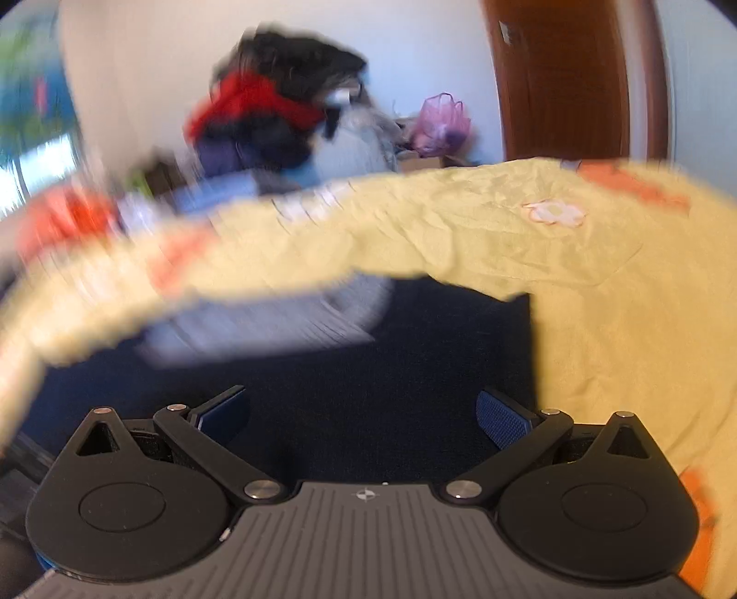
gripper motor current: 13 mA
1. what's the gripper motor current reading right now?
the gripper motor current is 13 mA.
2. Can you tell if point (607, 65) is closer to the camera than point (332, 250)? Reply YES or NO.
NO
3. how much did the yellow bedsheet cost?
can't tell from the photo
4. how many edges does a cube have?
twelve edges
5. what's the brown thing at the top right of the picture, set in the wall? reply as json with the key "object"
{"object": "door"}
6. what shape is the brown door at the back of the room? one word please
rectangular
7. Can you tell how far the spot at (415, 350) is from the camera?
0.2 m
